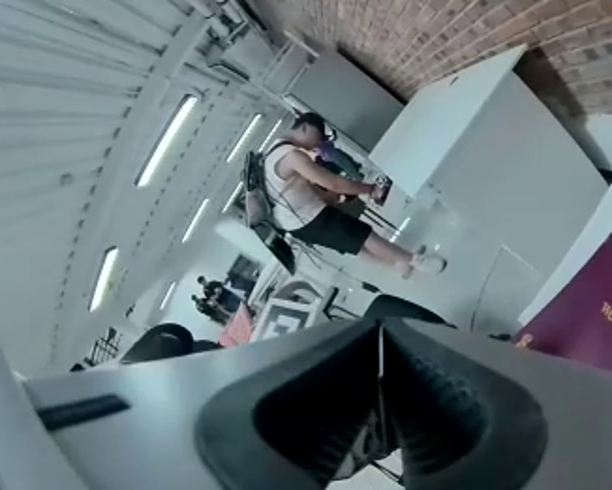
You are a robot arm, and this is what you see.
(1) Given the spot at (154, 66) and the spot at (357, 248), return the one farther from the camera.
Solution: the spot at (154, 66)
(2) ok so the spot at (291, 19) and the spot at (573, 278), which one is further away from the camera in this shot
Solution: the spot at (291, 19)
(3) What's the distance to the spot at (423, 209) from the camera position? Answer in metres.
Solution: approximately 2.32 meters
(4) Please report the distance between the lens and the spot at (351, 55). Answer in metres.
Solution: approximately 1.92 meters
